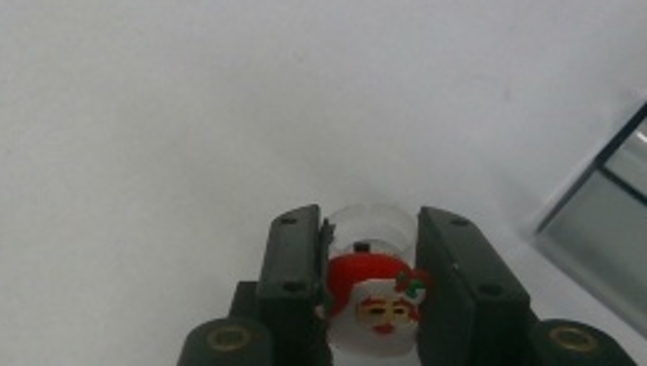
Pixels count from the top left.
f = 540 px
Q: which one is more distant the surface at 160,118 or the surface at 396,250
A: the surface at 160,118
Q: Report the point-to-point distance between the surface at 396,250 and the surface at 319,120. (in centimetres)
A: 8 centimetres
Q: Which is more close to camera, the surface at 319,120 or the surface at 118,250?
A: the surface at 118,250
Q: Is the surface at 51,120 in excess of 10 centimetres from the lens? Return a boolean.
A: true
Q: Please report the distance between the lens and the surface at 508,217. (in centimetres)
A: 15 centimetres
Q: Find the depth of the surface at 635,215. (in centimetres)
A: 15 centimetres
